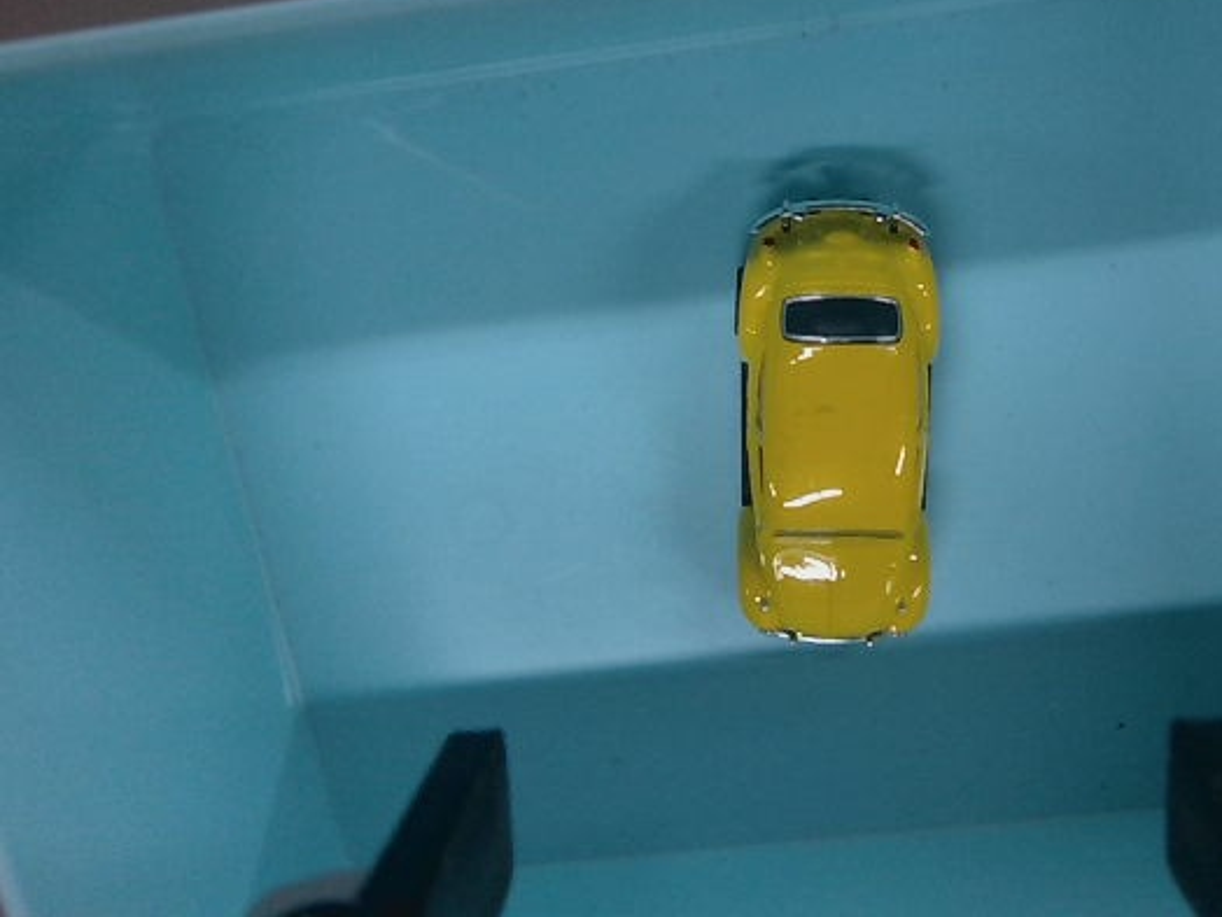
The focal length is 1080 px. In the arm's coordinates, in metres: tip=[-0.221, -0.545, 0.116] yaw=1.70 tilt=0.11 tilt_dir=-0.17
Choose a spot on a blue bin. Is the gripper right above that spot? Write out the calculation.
Blue bin: pixel (369, 351)
Where the gripper would land: (819, 540)
Offset right in the picture: about -0.112 m
Offset up in the picture: about 0.038 m
Picture right, in the arm's axes = (cos(yaw), sin(yaw)) = (cos(1.70), sin(1.70)) = (-0.129, 0.992)
Picture up, in the arm's axes = (-sin(yaw), cos(yaw)) = (-0.992, -0.129)
Move = offset right * picture right + offset up * picture up = -0.112 * (-0.129, 0.992) + 0.038 * (-0.992, -0.129) = (-0.023, -0.116) m
Target = tip + move = (-0.221, -0.545) + (-0.023, -0.116) = (-0.244, -0.661) m
Length of the move = sqrt((-0.023)^2 + (-0.116)^2) = 0.118 m
Lined up (within 0.02 m)? 0.118 >= 0.02, so no
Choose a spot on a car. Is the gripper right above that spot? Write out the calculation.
Car: pixel (836, 285)
Where the gripper would land: (819, 540)
Offset right in the picture: about 0.004 m
Offset up in the picture: about 0.057 m
Picture right, in the arm's axes = (cos(yaw), sin(yaw)) = (cos(1.70), sin(1.70)) = (-0.129, 0.992)
Picture up, in the arm's axes = (-sin(yaw), cos(yaw)) = (-0.992, -0.129)
Move = offset right * picture right + offset up * picture up = 0.004 * (-0.129, 0.992) + 0.057 * (-0.992, -0.129) = (-0.057, -0.003) m
Target = tip + move = (-0.221, -0.545) + (-0.057, -0.003) = (-0.278, -0.548) m
Length of the move = sqrt((-0.057)^2 + (-0.003)^2) = 0.057 m
Lined up (within 0.02 m)? 0.057 >= 0.02, so no
